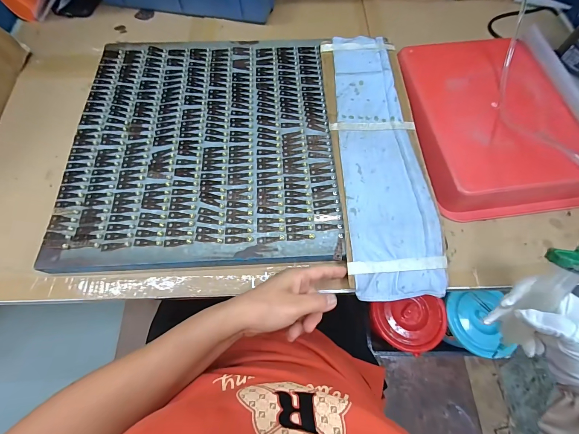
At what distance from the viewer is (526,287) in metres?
0.299

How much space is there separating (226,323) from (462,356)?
1.029 metres

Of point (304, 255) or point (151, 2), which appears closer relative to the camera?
point (304, 255)

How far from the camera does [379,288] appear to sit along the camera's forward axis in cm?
31.8

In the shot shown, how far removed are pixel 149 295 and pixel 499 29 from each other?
2.552 feet

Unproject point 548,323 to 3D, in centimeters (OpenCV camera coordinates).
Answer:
(25.8, 10.7, 26.9)

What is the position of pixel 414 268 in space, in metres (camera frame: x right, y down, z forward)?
(0.150, 0.062, 0.323)

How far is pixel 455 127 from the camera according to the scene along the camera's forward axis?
0.396 m

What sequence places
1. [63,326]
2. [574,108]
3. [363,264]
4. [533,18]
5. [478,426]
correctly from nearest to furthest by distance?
[363,264] < [574,108] < [533,18] < [478,426] < [63,326]

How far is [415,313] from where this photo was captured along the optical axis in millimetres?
824

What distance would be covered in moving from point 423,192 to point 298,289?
0.208m

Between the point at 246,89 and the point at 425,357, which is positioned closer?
the point at 246,89

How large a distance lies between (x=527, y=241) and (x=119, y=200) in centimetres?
55.0

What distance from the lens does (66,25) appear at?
21.12 inches

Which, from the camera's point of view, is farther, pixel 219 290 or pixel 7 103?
pixel 7 103

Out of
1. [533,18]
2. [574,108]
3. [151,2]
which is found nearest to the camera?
[574,108]

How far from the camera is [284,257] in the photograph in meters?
0.329

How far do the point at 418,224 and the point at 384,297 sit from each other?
9.9 cm

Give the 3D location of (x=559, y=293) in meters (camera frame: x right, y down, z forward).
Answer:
(0.282, 0.080, 0.282)

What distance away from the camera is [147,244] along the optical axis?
33.0 cm

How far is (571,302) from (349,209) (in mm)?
248

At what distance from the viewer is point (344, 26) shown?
539mm

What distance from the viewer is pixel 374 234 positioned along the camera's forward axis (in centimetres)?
32.9
